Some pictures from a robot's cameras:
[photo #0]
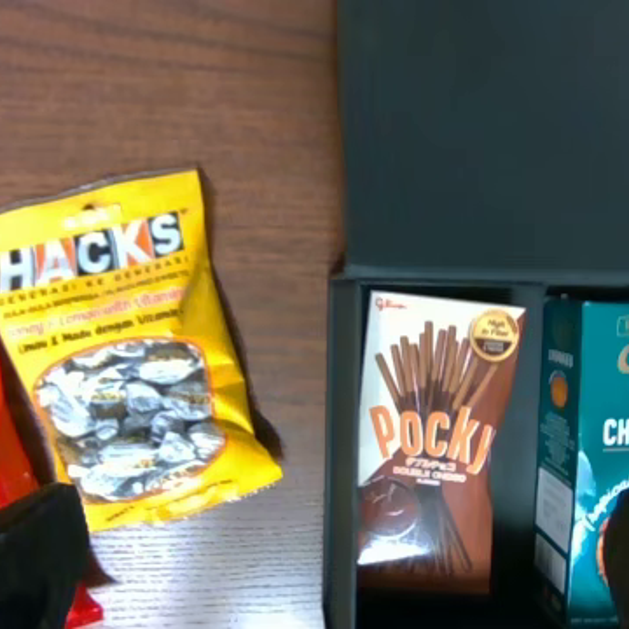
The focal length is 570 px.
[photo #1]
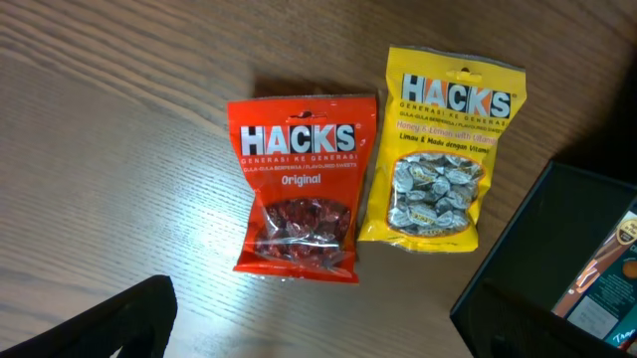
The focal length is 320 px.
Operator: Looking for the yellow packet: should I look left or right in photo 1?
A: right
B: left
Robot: A
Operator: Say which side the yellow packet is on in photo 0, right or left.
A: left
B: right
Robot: A
